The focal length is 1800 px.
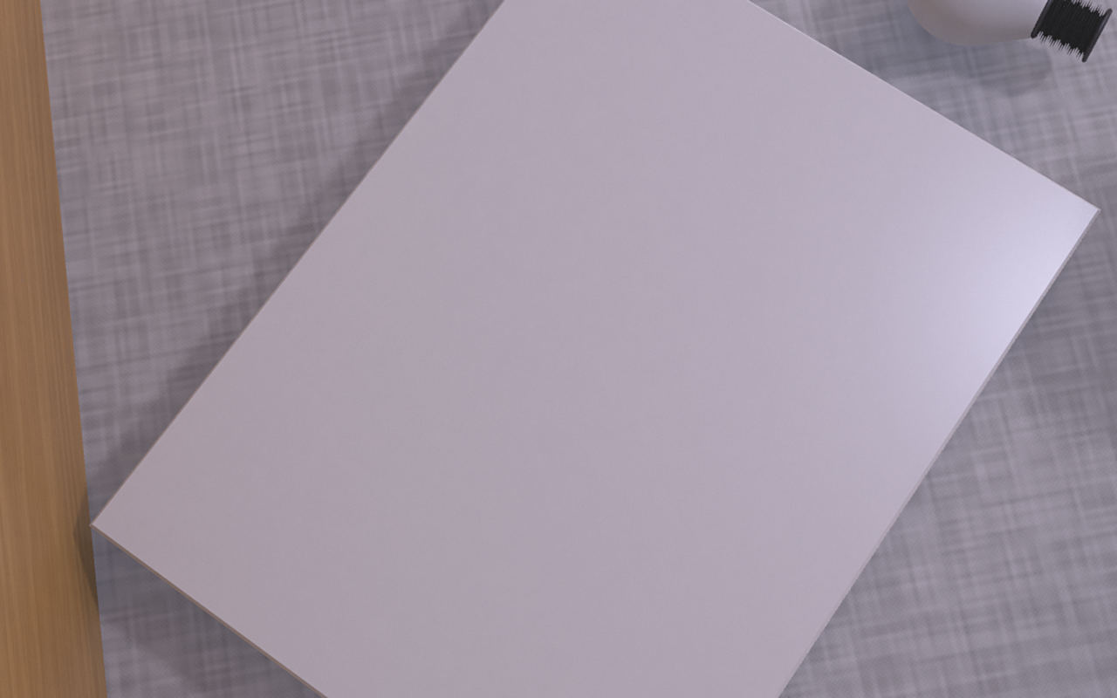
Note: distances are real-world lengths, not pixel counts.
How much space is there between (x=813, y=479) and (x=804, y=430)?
13 millimetres

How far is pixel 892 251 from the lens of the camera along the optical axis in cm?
48.1

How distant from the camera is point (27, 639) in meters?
0.419

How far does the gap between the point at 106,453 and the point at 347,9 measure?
0.492 feet

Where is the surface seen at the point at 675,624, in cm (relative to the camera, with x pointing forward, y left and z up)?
(45.3, -3.0, -6.9)

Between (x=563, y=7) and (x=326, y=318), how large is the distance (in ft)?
0.366

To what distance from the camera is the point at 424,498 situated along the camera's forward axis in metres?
0.466

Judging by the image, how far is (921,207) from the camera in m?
0.485

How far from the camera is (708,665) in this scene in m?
0.450

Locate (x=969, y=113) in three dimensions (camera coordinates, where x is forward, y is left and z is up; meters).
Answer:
(0.519, -0.118, 0.068)

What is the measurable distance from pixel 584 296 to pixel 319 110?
0.349 feet

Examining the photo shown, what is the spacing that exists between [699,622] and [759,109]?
0.469 feet

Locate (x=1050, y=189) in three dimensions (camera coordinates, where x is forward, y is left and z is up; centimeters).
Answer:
(48.4, -13.2, 4.3)

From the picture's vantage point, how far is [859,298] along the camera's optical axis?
1.566 ft

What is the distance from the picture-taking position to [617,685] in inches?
17.68

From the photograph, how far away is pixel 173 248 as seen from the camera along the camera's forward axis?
1.696ft

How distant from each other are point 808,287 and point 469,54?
116 millimetres

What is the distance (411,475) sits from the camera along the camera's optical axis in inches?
18.42
